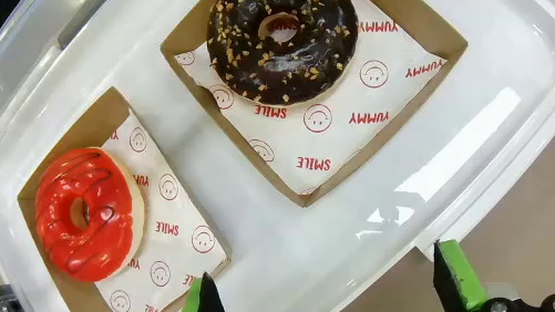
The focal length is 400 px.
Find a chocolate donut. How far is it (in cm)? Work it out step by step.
Pixel: (283, 33)
Edges: (207, 33), (357, 33)
Size in pixels = 357 − 207 = 150 px
Physical size ≈ 9.0 cm
Distance from the camera = focal length × physical size ÷ size in pixels = 400 × 9.0 ÷ 150 = 24.0 cm
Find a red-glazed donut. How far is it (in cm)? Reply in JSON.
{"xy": [91, 252], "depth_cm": 24.4}
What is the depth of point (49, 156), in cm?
26.2
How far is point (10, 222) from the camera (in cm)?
28.5
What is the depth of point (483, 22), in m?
0.228
